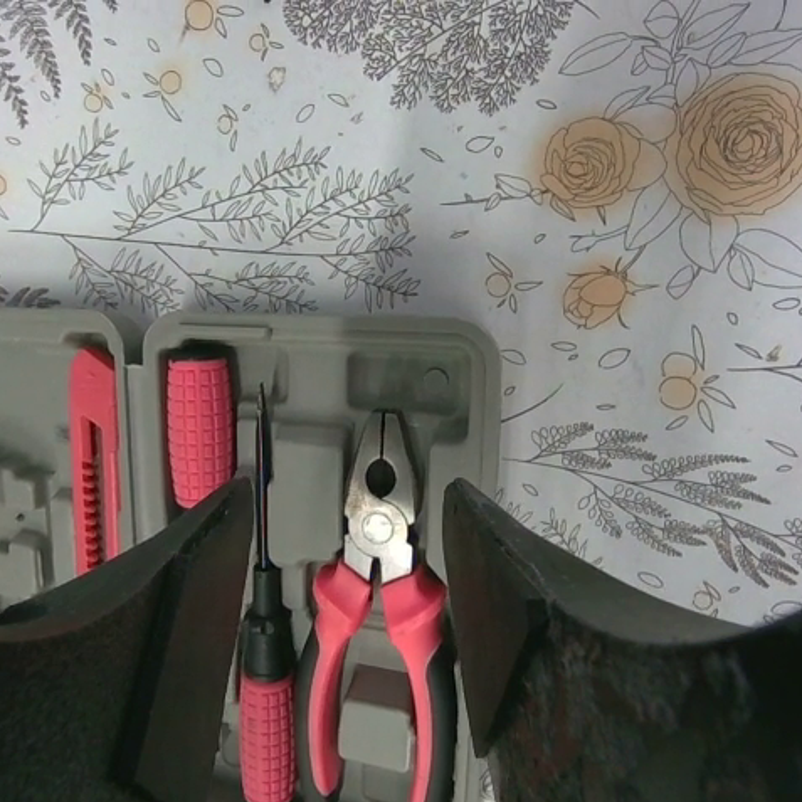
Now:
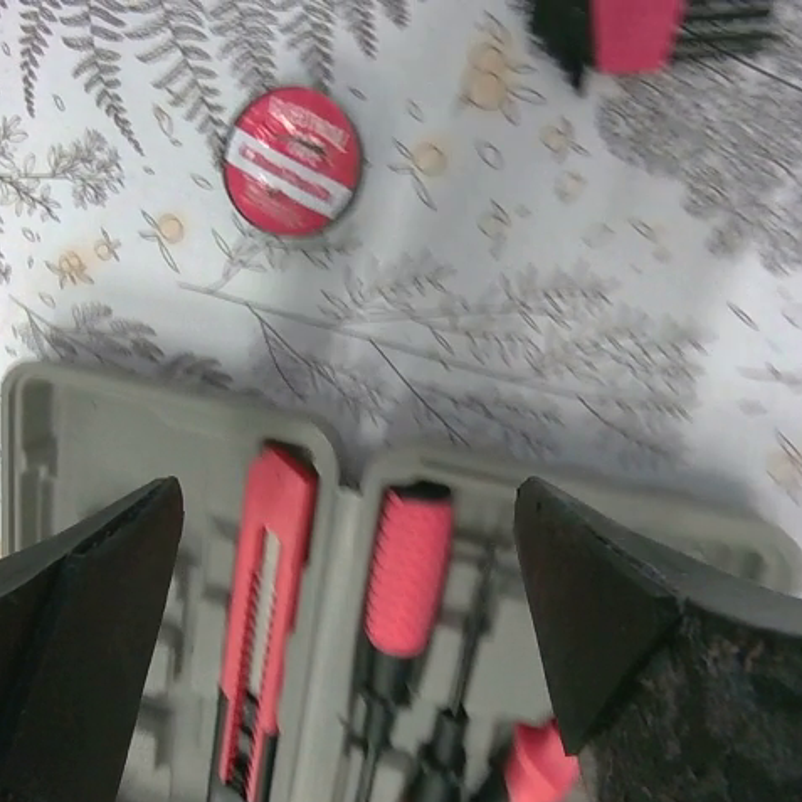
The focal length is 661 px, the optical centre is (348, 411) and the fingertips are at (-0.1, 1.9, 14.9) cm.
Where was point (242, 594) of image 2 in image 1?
[79, 485]
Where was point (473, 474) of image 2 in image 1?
[230, 328]
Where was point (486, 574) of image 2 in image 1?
[265, 426]
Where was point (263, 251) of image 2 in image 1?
[64, 186]
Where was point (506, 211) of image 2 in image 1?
[234, 109]
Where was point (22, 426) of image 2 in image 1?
out of view
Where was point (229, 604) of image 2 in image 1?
[72, 497]
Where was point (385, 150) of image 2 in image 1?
[139, 82]
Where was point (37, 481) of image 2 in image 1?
out of view
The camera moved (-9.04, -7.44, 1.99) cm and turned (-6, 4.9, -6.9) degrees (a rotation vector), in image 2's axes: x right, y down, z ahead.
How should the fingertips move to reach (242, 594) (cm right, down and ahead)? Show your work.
In image 1: (79, 485)
Lens distortion: small
With the camera's turn undone = (79, 485) rotated by (6, -4.9, 6.9) degrees = (9, 380)
Disparity in x = 9 - 242 = -233 px
Pixels from centre = 9 - 348 = -339 px
Depth = (focal length * move right - pixels from centre * move ahead) / disparity = (661 * (-9.04) - (-339) * 1.99) / (-233) = (-5975.44 - (-674.61)) / (-233) = -5300.83 / (-233) = 22.8 cm
Right of the camera = (x - centre x) * depth / focal length = (242 - 348) * 22.8 / 661 = -3.7 cm
Down from the camera = (y - centre y) * depth / focal length = (594 - 411) * 22.8 / 661 = 6.3 cm
From the fingertips = (right, down, depth) - fingertips = (-3.7, 6.3, 22.8) - (-0.1, 1.9, 14.9) = (-3.6, 4.4, 7.9) cm
Between the fingers? no
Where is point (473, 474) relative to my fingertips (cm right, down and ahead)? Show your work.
In image 1: (230, 328)
Lens distortion: small
With the camera's turn undone = (230, 328) rotated by (6, -4.9, 6.9) degrees = (183, 237)
Disparity in x = 183 - 473 = -290 px
Pixels from centre = 183 - 348 = -165 px
Depth = (focal length * move right - pixels from centre * move ahead) / disparity = (661 * (-9.04) - (-165) * 1.99) / (-290) = (-5975.44 - (-328.35)) / (-290) = -5647.09 / (-290) = 19.5 cm
Right of the camera = (x - centre x) * depth / focal length = (473 - 348) * 19.5 / 661 = 3.7 cm
Down from the camera = (y - centre y) * depth / focal length = (474 - 411) * 19.5 / 661 = 1.9 cm
From the fingertips = (right, down, depth) - fingertips = (3.7, 1.9, 19.5) - (-0.1, 1.9, 14.9) = (3.8, 0.0, 4.6) cm
Between the fingers? no
